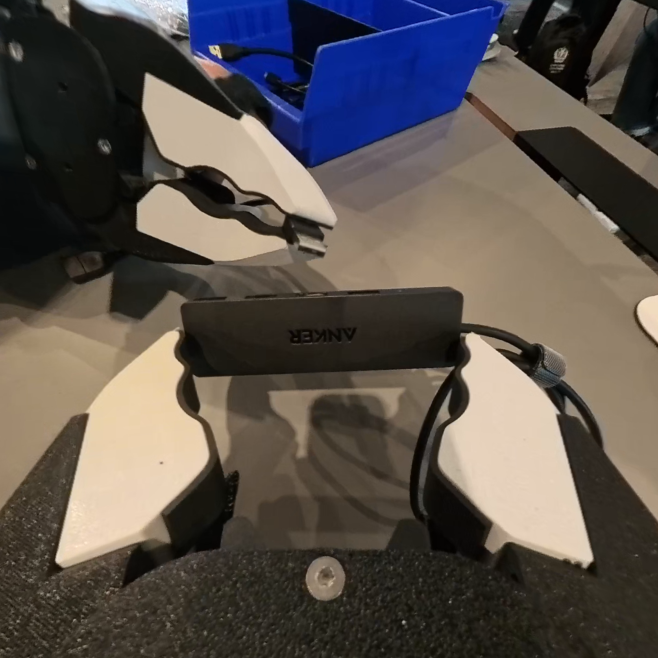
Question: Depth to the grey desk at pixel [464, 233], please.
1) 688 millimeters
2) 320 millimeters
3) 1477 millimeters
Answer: 2) 320 millimeters

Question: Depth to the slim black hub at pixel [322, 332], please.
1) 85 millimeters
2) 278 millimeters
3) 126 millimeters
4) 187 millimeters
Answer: 3) 126 millimeters

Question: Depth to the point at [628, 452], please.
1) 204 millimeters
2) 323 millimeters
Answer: 1) 204 millimeters

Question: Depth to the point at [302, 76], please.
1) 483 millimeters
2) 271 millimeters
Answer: 1) 483 millimeters

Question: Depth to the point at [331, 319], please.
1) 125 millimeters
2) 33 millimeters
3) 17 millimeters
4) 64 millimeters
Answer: 1) 125 millimeters

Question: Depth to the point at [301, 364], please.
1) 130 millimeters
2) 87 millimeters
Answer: 1) 130 millimeters

